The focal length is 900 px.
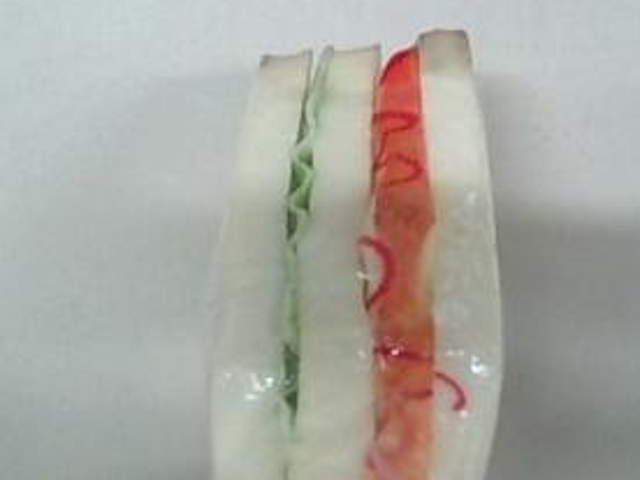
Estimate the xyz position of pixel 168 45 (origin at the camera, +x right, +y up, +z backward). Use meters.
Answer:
(-0.039, 0.050, -0.242)

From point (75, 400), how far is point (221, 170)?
79mm

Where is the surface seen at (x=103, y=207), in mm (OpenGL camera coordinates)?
(-58, 8, -251)

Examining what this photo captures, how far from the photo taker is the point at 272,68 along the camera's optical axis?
0.181 meters

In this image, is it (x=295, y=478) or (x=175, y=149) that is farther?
(x=175, y=149)

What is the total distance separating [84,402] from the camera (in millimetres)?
262

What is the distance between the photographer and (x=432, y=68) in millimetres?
174

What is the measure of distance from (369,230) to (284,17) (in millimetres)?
107

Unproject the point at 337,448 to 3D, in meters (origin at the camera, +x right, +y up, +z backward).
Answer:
(0.003, -0.031, -0.132)

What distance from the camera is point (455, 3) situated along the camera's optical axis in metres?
0.236

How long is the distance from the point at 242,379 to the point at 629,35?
0.153 m

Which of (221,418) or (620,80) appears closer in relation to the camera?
(221,418)

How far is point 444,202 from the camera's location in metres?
0.152

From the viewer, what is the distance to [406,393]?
135 mm

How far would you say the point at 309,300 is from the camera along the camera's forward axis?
0.143m

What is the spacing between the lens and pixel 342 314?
141mm

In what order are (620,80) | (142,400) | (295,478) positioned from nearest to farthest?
(295,478)
(620,80)
(142,400)

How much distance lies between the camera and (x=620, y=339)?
25.0 cm

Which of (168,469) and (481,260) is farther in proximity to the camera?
(168,469)

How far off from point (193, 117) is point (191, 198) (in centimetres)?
2.2

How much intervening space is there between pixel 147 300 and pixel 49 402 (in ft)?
0.138

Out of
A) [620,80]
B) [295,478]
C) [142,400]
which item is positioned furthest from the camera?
[142,400]
